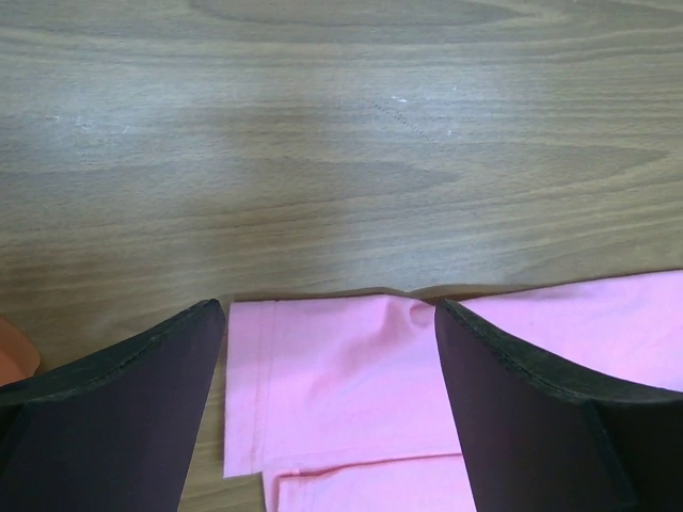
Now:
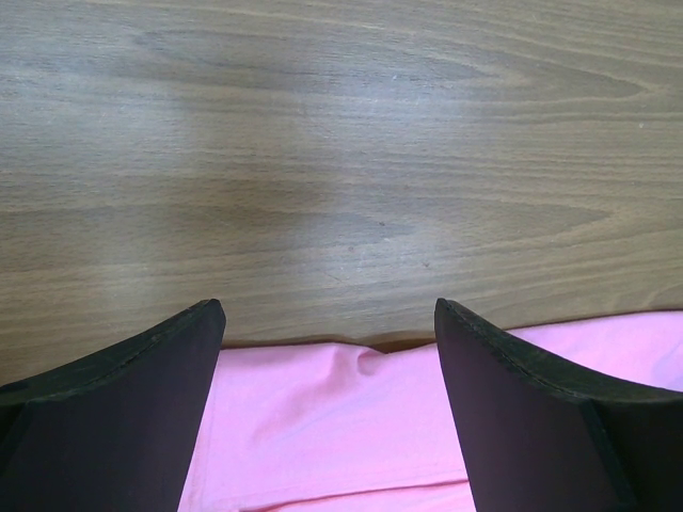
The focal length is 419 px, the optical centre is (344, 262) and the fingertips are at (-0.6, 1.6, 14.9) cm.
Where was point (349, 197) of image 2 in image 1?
[392, 147]
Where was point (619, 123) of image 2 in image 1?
[668, 55]
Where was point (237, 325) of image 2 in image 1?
[290, 277]
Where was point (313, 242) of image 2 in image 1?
[359, 192]
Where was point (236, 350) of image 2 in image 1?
[291, 302]
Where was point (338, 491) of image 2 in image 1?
[396, 455]
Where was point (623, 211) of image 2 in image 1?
[680, 151]
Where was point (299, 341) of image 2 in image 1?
[351, 294]
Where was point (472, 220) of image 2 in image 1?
[518, 165]
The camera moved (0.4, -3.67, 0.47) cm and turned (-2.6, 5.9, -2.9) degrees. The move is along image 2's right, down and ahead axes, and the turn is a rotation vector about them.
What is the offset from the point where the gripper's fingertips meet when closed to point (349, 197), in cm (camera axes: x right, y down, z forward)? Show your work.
In image 1: (392, 147)
Lens distortion: small
Corrected for the turn = (392, 147) rotated by (2.6, -5.9, 2.9) degrees = (355, 129)
Parallax in y = 129 - 197 = -68 px
Pixels from centre = 129 - 262 = -133 px
Depth = (focal length * move down - pixels from centre * move ahead) / parallax = (419 * (-3.67) - (-133) * 0.47) / (-68) = (-1537.73 - (-62.51)) / (-68) = -1475.22 / (-68) = 21.7 cm
Right of the camera = (x - centre x) * depth / focal length = (349 - 344) * 21.7 / 419 = 0.3 cm
Down from the camera = (y - centre y) * depth / focal length = (197 - 262) * 21.7 / 419 = -3.4 cm
From the fingertips = (right, down, depth) - fingertips = (0.3, -3.4, 21.7) - (-0.6, 1.6, 14.9) = (0.9, -5.0, 6.8) cm
Between the fingers? no
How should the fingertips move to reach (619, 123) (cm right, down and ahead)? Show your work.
In image 1: (668, 55)
Lens distortion: small
Corrected for the turn = (668, 55) rotated by (2.6, -5.9, 2.9) degrees = (620, 62)
Parallax in y = 62 - 123 = -61 px
Pixels from centre = 62 - 262 = -200 px
Depth = (focal length * move down - pixels from centre * move ahead) / parallax = (419 * (-3.67) - (-200) * 0.47) / (-61) = (-1537.73 - (-94)) / (-61) = -1443.73 / (-61) = 23.7 cm
Right of the camera: about 15.7 cm
Down from the camera: about -8.0 cm
From the fingertips = (right, down, depth) - fingertips = (15.7, -8.0, 23.7) - (-0.6, 1.6, 14.9) = (16.3, -9.6, 8.8) cm
Between the fingers? no
